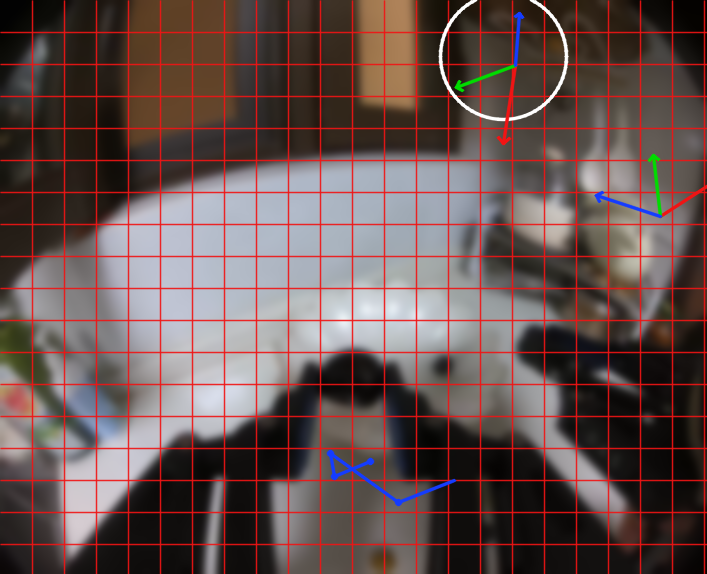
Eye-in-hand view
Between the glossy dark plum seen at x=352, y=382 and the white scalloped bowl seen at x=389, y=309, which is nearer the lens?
the glossy dark plum

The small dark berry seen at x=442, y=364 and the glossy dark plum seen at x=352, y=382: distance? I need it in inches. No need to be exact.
11 inches

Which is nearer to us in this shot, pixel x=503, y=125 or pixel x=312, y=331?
pixel x=312, y=331

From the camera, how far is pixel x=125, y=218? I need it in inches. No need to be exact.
9 inches

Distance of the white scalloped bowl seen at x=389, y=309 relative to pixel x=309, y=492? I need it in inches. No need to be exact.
11 inches

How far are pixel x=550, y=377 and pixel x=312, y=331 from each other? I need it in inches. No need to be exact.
12 inches

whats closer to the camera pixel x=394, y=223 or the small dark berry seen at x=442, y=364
the small dark berry seen at x=442, y=364

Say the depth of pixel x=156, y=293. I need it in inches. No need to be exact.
12 inches

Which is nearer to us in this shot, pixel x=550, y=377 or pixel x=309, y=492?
pixel x=550, y=377

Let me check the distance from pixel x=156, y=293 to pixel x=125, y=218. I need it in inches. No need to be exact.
4 inches

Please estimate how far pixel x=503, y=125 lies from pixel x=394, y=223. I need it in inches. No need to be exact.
15 inches

